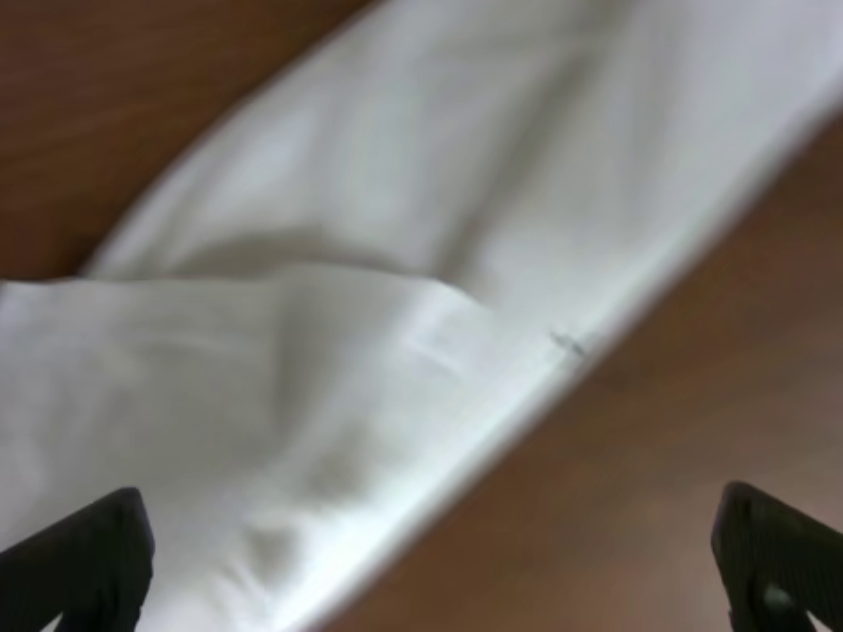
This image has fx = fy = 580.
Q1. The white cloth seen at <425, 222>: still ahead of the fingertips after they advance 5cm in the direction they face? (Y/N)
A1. Y.

